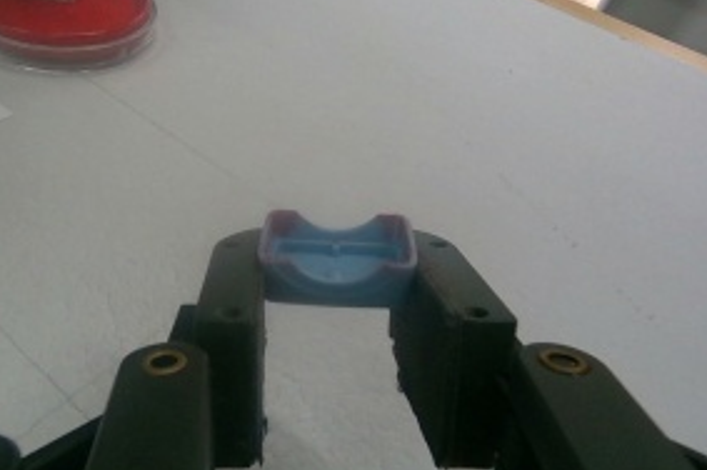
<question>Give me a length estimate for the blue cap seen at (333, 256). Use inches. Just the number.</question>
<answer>0.9</answer>
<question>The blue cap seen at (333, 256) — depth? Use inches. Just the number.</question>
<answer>3.3</answer>
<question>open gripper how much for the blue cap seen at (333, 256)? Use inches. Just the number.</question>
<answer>0.5</answer>
